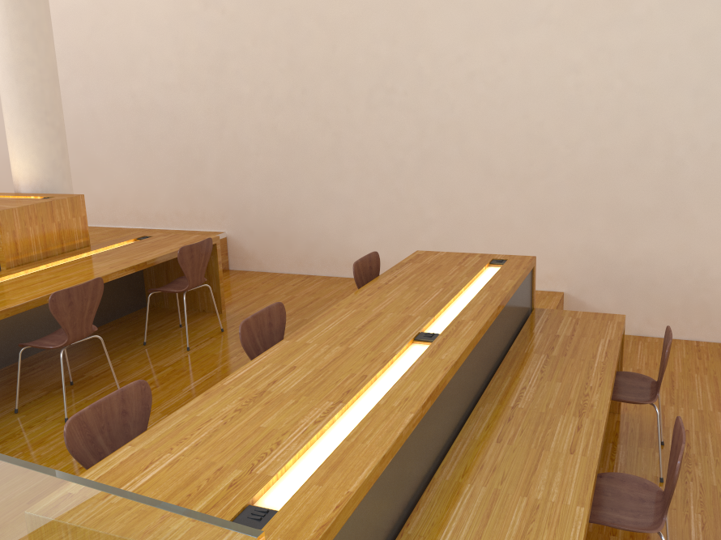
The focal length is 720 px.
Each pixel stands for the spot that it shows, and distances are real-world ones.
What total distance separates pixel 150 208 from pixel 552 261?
396 cm

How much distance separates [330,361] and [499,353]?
113 cm

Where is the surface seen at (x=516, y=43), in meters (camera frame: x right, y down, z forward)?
(1.19, -1.73, 5.49)

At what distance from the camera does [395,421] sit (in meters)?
2.25

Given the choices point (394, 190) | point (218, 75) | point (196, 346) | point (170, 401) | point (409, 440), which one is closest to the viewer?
point (409, 440)

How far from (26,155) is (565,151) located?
410 cm

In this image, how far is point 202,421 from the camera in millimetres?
2294

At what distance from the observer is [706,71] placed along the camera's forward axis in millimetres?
5054

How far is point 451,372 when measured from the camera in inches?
106

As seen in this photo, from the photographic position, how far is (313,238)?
6.55 metres

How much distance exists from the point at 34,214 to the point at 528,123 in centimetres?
367

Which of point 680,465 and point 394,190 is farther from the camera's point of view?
point 394,190

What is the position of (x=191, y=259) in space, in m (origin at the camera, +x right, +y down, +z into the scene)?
(-1.11, -0.07, 4.72)

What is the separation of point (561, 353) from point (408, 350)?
1088 millimetres

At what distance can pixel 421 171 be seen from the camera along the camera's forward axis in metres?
6.01

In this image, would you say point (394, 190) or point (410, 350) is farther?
point (394, 190)

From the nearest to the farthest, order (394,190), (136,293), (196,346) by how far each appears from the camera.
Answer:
1. (196,346)
2. (136,293)
3. (394,190)

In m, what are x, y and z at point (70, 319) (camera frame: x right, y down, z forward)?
(-1.52, 0.26, 3.72)

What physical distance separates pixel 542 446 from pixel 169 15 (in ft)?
18.0

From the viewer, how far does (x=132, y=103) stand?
6976mm

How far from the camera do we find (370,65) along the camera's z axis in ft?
19.6

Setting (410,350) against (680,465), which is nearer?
(680,465)

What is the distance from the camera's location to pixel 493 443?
2744 mm
